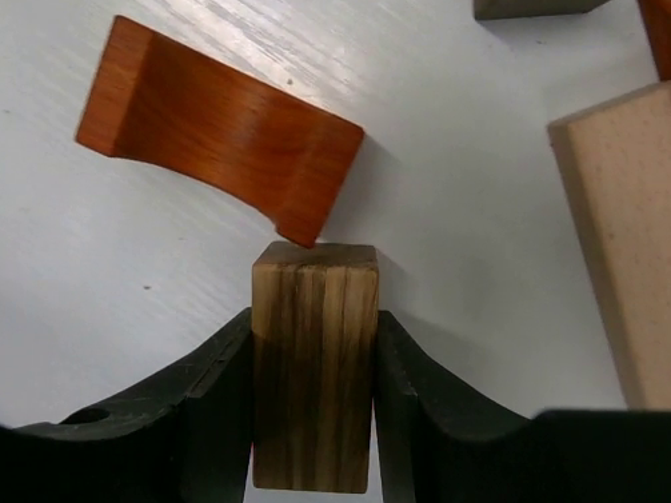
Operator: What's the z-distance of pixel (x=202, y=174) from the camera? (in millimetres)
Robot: Pixel (x=202, y=174) sits about 128 millimetres away.
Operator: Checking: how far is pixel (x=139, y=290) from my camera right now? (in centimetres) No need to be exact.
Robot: I'd estimate 15 centimetres.
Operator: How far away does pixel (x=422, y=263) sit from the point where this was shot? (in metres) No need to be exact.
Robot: Estimated at 0.15 metres.
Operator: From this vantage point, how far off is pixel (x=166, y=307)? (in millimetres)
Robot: The camera is 153 millimetres from pixel (x=166, y=307).
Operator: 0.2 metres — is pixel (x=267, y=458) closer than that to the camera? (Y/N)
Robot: Y
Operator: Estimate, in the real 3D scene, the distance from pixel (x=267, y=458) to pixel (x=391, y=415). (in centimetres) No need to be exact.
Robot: They're about 5 centimetres apart.
